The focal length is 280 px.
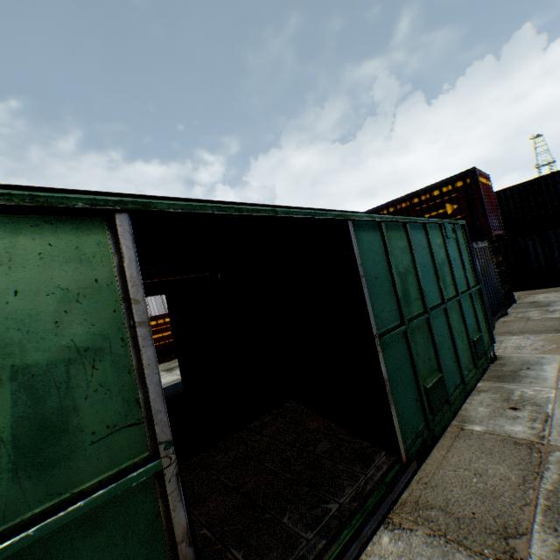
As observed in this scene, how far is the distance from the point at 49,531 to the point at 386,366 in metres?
3.34

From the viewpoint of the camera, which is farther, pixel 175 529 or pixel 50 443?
pixel 175 529

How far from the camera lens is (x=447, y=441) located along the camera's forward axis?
4.18 metres

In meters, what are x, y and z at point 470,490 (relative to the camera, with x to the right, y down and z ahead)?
(2.19, 2.43, 3.23)

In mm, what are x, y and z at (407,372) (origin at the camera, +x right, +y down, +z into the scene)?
(1778, 1289, 3910)

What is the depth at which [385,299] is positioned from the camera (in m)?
3.87

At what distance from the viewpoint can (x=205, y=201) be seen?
2244mm

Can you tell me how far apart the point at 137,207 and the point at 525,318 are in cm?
1277

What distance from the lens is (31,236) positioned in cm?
151

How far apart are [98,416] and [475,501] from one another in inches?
152

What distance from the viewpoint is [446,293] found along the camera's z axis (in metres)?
5.46

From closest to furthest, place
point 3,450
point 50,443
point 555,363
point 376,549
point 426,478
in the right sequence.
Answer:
point 3,450 → point 50,443 → point 376,549 → point 426,478 → point 555,363

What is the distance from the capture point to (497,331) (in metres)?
9.12

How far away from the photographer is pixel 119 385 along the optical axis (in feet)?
5.43

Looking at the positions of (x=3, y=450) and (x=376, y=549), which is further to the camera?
(x=376, y=549)

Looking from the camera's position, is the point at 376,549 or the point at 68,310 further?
the point at 376,549

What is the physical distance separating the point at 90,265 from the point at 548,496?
4.77 meters

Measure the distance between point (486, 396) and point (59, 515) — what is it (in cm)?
632

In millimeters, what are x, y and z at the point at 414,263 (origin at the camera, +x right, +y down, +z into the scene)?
(2235, -269, 4660)

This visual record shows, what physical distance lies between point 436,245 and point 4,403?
20.4 feet

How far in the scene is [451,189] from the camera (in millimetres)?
11859

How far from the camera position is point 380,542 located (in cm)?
283

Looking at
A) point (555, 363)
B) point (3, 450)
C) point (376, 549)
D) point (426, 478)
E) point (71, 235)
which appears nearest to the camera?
point (3, 450)
